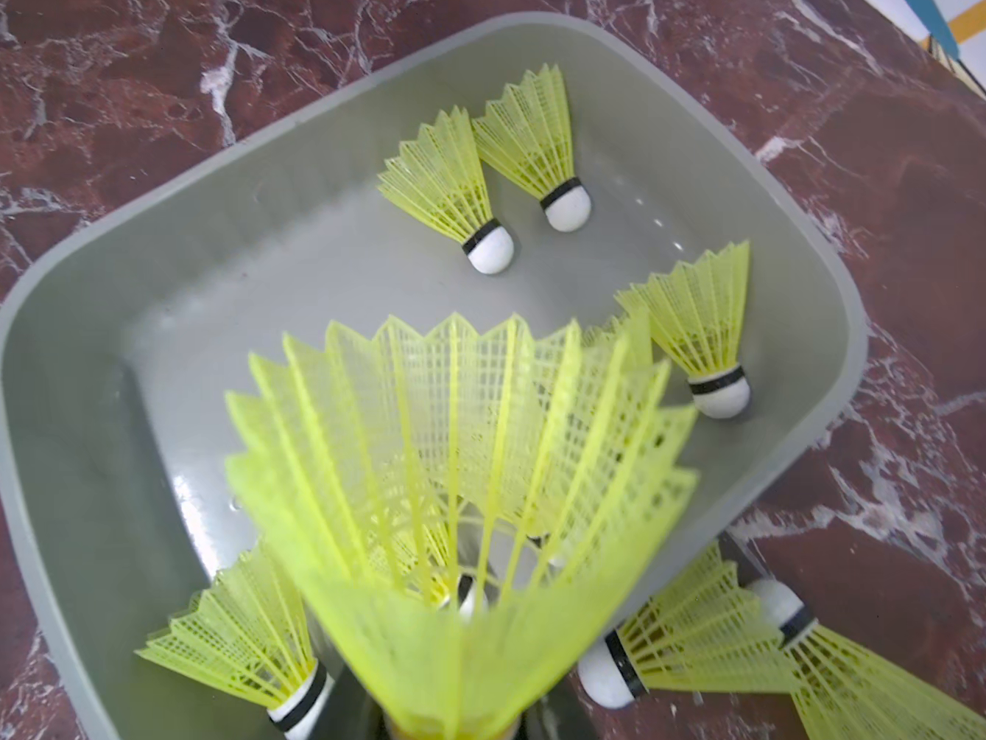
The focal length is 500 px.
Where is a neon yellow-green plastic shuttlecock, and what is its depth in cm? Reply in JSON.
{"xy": [692, 298], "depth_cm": 23.9}
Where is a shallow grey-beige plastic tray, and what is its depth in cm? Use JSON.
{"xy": [265, 246], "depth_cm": 29.2}
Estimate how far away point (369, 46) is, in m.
0.36
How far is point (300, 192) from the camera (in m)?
0.28
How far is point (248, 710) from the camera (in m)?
0.21
